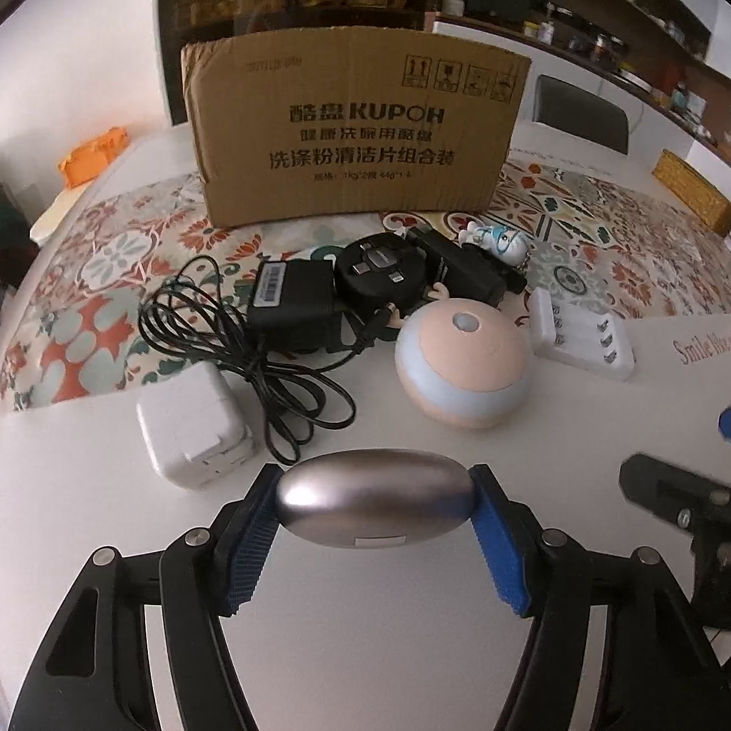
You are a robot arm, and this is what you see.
In this picture, the round pink-and-grey lamp is positioned, with respect to the white battery charger, to the left.
The displacement taking the cardboard box located at 351,123 to the white plug adapter located at 193,430, expressed in the camera's left/right, up/down and forward/back, is 0.06 m left, 0.19 m down and 0.05 m back.
Horizontal move in the image needed to bring the white battery charger to the black power brick located at 292,301: left.
In distance from the camera, the silver egg-shaped case located at 376,497 compared with the white battery charger is closer.
Which way the white plug adapter moves to reach the silver egg-shaped case located at 376,497, left or right in the image: right.
Toward the silver egg-shaped case located at 376,497, the round pink-and-grey lamp must move in the image in this vertical direction: down.
